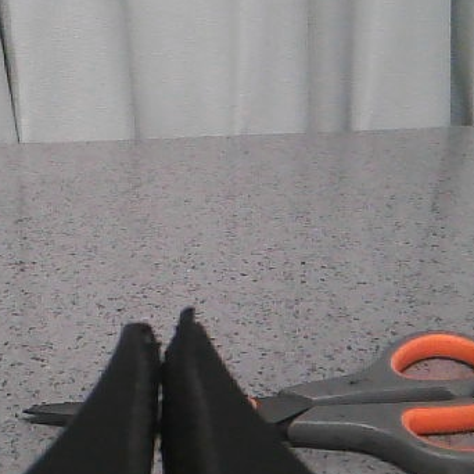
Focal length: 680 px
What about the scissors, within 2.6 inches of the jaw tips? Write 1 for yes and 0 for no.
0
